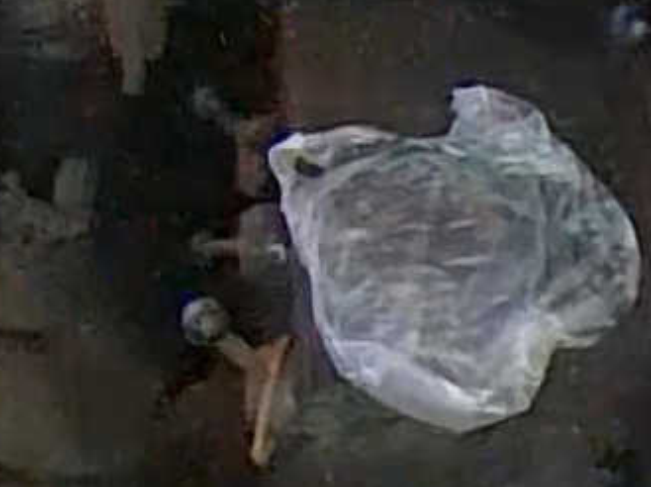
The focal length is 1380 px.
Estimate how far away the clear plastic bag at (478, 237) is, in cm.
86.6
